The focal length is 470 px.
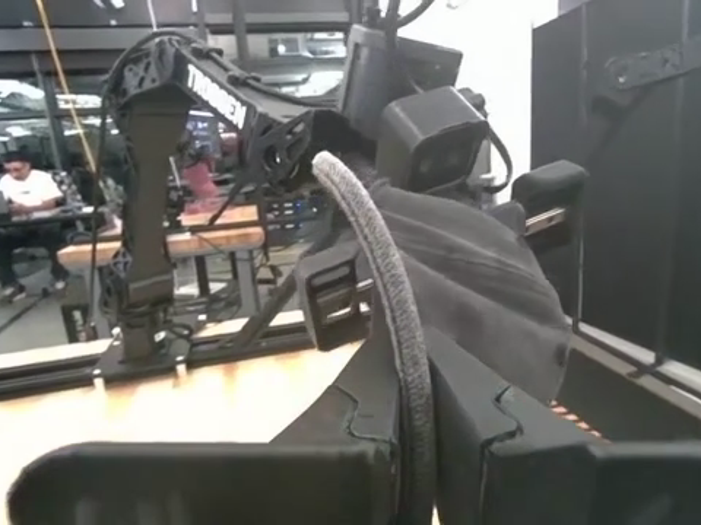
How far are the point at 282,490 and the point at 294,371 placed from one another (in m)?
0.627

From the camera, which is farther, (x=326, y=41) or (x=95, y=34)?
(x=326, y=41)

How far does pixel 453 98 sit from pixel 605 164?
2.436 metres

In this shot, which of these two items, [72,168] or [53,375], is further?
[72,168]

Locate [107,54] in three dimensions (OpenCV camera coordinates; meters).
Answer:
(-1.906, -1.633, 3.756)

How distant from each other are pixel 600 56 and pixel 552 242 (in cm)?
238.4

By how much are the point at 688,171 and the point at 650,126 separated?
0.270m

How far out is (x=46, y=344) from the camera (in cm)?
300.2

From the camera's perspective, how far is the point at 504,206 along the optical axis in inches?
10.01

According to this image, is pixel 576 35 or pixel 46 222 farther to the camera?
pixel 46 222

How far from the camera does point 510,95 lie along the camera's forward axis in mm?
3440

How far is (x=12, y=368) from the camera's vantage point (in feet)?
2.228

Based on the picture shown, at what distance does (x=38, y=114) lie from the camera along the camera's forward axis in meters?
3.767

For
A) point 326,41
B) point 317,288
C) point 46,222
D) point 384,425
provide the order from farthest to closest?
point 326,41, point 46,222, point 317,288, point 384,425

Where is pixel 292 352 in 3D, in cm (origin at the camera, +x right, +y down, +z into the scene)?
(-8.5, 13.3, 70.5)

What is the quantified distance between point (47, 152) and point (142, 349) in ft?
12.834

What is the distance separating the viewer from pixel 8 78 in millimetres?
3708

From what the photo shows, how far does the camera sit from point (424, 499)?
3.04 inches

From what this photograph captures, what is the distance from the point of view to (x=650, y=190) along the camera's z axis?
2.086 metres

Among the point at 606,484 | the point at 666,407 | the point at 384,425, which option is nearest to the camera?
the point at 606,484

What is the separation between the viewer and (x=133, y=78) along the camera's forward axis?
47.6cm

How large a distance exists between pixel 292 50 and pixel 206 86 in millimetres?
4314

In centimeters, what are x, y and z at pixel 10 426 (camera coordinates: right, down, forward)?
(-40.2, 19.5, 56.5)
